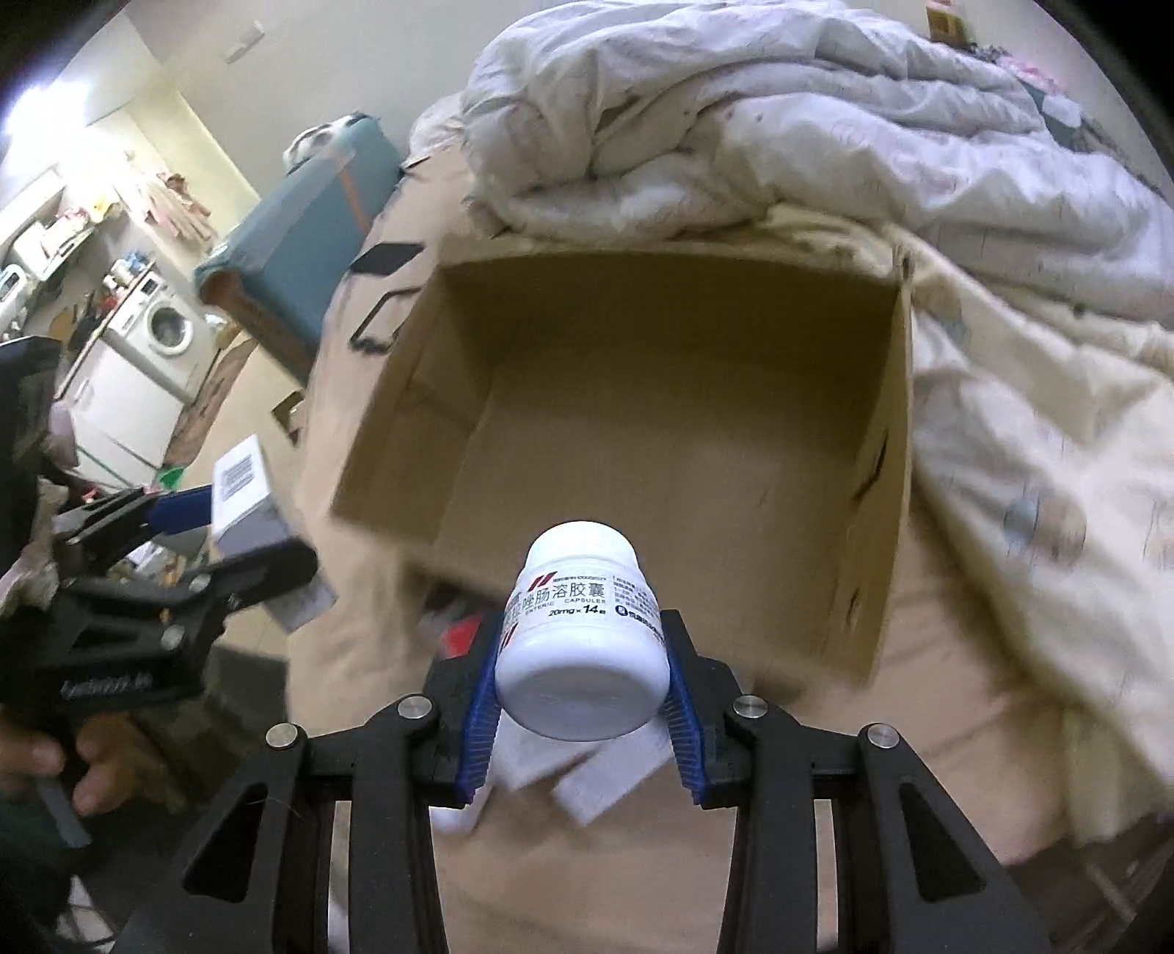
How broad is the white pill bottle at column 584, row 646?
A: 23 millimetres
B: 35 millimetres
C: 15 millimetres
D: 10 millimetres
Answer: B
How far is the blue case at column 309, row 221 from where the picture was taken?
A: 257 millimetres
B: 808 millimetres
C: 455 millimetres
D: 1435 millimetres
Answer: C
Which lies at a shorter distance from the camera: the white pill bottle at column 584, row 646 or the cardboard box at column 661, row 412?
A: the white pill bottle
B: the cardboard box
Answer: A
Estimate, in the real 3D scene, the distance from the cardboard box at column 661, row 412 to the white pill bottle at column 584, row 646.
A: 236 millimetres
B: 112 millimetres
Answer: A
